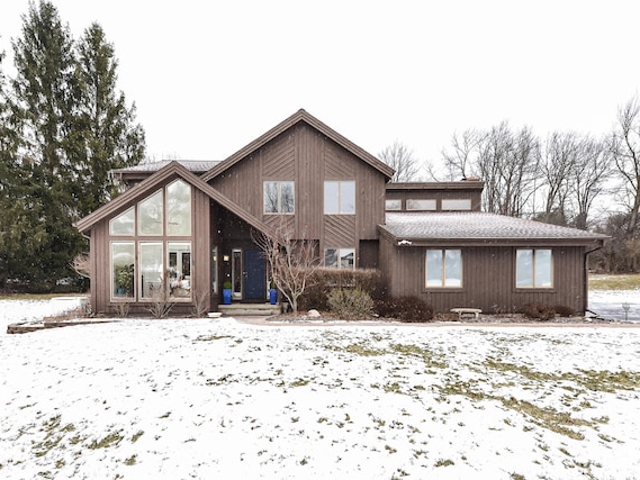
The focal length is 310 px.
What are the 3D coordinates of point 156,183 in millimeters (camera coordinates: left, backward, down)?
(5519, -10773, -1909)

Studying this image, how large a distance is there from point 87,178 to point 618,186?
47174mm

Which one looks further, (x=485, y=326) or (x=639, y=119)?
(x=639, y=119)

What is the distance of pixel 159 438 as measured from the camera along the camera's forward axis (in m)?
4.04

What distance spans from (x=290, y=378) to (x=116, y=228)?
8.83 meters

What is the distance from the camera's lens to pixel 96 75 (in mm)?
21147

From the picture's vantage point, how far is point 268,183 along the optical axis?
13.7 metres

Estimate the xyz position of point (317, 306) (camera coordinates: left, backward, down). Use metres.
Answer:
(0.07, -11.52, 2.45)

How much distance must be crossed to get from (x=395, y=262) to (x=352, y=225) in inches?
117

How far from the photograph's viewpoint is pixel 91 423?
451 centimetres

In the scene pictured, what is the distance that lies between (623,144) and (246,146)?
38.2 metres

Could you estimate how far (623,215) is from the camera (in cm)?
3070

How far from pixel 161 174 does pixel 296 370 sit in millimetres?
8274

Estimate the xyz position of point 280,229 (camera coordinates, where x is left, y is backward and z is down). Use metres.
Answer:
(1.62, -13.02, -0.42)

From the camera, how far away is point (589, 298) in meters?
16.5

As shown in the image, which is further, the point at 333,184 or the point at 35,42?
the point at 35,42

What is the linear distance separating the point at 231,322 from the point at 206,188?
4647 millimetres

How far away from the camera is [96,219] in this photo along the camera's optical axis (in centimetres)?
1062

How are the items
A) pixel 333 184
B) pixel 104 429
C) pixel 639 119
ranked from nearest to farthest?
1. pixel 104 429
2. pixel 333 184
3. pixel 639 119

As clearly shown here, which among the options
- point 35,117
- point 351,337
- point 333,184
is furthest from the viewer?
point 35,117

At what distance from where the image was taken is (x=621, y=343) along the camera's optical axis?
773 cm

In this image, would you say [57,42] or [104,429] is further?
[57,42]

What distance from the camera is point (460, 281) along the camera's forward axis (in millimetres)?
11415
